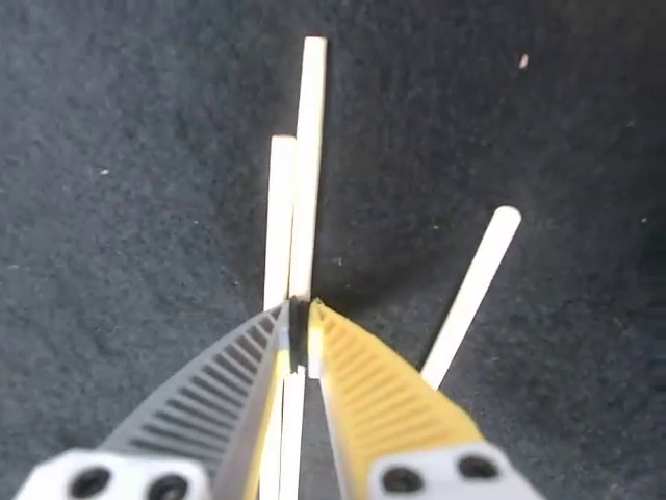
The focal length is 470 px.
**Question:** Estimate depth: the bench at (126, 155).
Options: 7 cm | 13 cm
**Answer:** 13 cm

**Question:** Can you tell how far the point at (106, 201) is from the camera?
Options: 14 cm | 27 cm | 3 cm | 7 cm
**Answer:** 14 cm

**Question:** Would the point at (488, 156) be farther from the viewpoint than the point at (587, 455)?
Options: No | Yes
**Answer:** No

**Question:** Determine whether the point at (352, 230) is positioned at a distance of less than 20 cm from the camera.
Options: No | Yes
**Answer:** Yes

